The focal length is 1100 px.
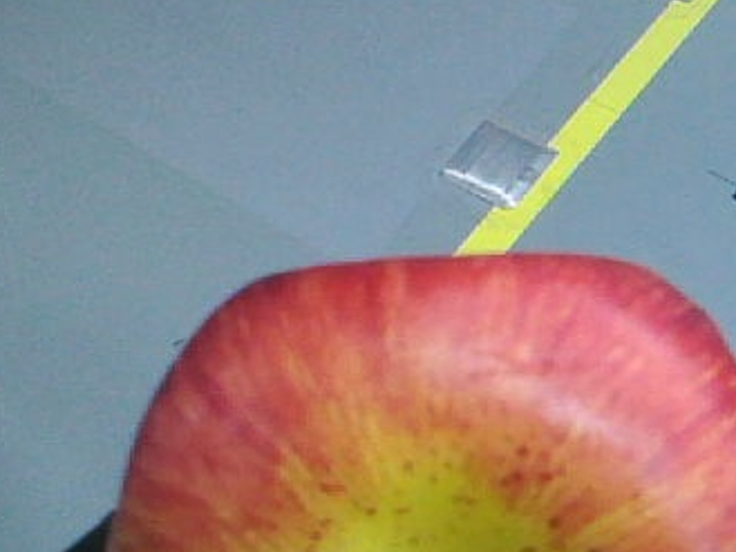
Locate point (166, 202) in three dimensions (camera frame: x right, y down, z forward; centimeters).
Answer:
(-26.9, -9.9, 152.7)

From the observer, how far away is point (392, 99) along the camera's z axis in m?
1.564

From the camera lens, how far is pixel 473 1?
1.648 m

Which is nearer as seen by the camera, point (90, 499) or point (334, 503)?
point (334, 503)

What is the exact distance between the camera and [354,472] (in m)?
0.111

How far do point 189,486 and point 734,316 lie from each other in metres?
1.247

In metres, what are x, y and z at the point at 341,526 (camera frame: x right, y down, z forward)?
(-0.003, 0.024, 0.107)

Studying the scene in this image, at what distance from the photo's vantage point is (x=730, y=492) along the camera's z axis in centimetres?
9.9

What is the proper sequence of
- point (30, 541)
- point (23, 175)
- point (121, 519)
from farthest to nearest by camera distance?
point (23, 175), point (30, 541), point (121, 519)

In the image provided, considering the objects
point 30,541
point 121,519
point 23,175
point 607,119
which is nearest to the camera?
point 121,519

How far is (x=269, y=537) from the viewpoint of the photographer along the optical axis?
0.105 metres

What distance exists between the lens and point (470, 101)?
1.537 meters

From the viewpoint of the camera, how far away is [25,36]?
69.28 inches

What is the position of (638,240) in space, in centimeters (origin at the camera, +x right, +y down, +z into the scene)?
(33.8, -4.5, 136.2)

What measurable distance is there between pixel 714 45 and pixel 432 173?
1.437ft

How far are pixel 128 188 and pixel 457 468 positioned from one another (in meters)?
1.487

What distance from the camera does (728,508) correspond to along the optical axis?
9.9 centimetres

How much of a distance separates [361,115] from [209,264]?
0.305 metres

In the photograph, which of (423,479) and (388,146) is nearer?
(423,479)

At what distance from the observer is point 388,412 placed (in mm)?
114

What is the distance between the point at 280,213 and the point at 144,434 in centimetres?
137.8

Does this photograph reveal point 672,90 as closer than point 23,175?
Yes

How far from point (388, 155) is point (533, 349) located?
140.3cm
